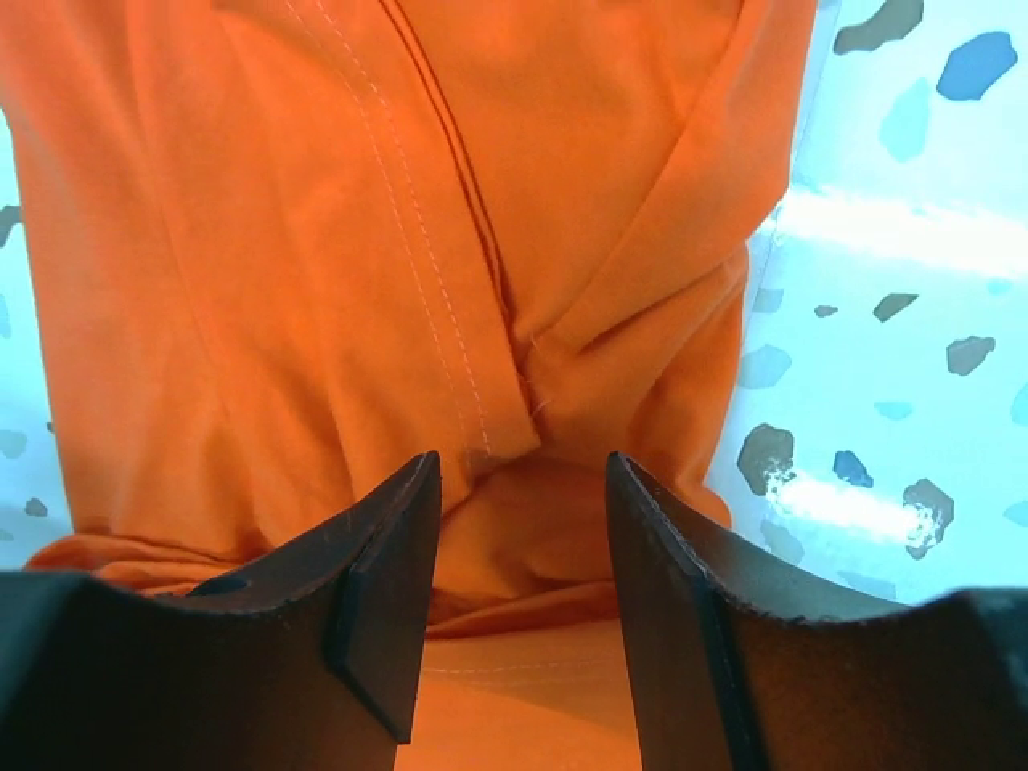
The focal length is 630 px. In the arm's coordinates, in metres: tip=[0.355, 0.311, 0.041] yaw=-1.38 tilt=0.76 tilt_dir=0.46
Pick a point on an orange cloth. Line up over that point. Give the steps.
Orange cloth: pixel (347, 236)
Where the gripper would land: (531, 460)
Gap right in the picture ≈ -0.048 m
Gap up in the picture ≈ 0.056 m
Picture right, in the arm's axes = (cos(yaw), sin(yaw)) = (cos(-1.38), sin(-1.38)) = (0.190, -0.982)
Picture up, in the arm's axes = (-sin(yaw), cos(yaw)) = (0.982, 0.190)
Move = gap right · picture right + gap up · picture up = -0.048 · (0.190, -0.982) + 0.056 · (0.982, 0.190) = (0.046, 0.058) m
Target = tip + move = (0.355, 0.311) + (0.046, 0.058) = (0.401, 0.369) m
Length of the move = √(0.046² + 0.058²) = 0.074 m
Lined up before the move (within 0.02 m)? 0.074 ≥ 0.02, so no
